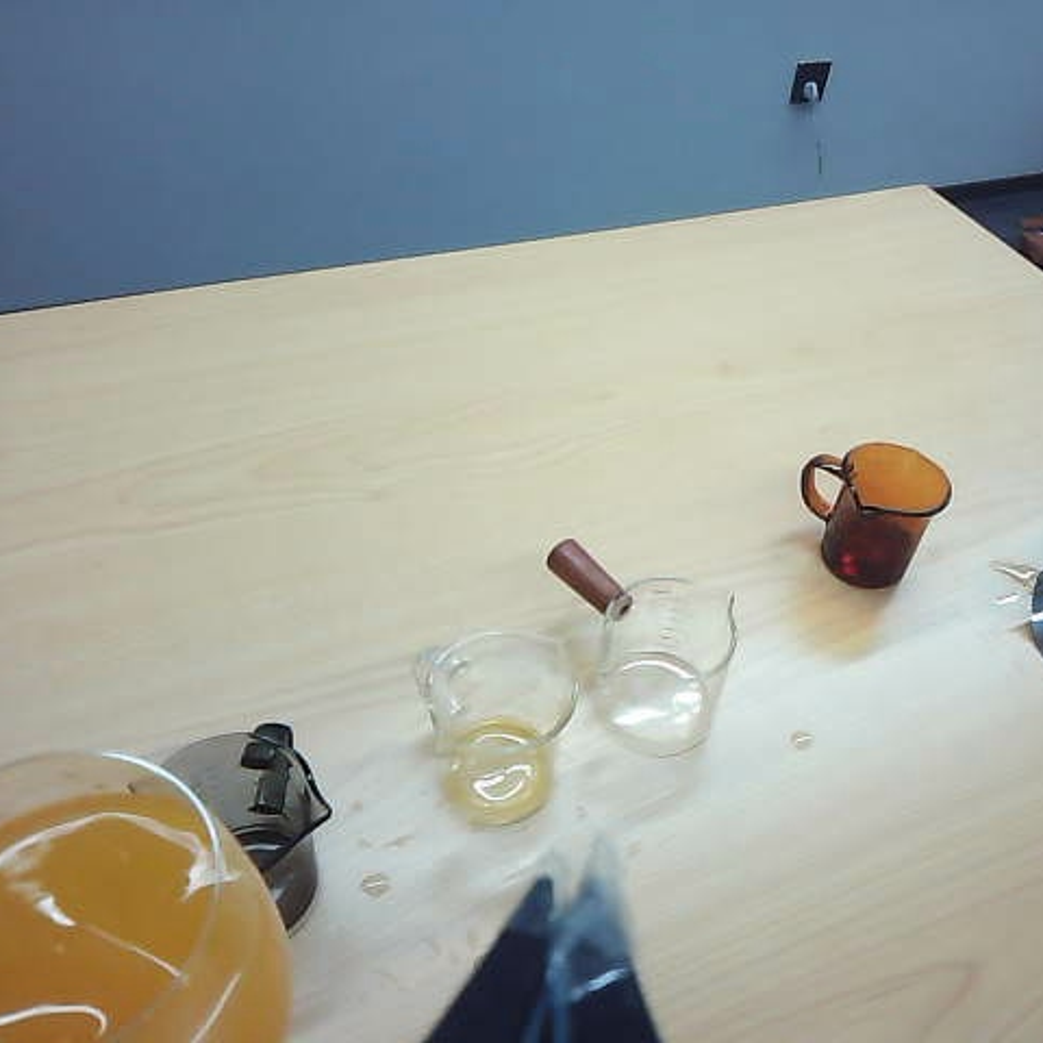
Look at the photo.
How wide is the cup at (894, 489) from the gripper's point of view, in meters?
0.065
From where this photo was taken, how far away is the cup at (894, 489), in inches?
20.3
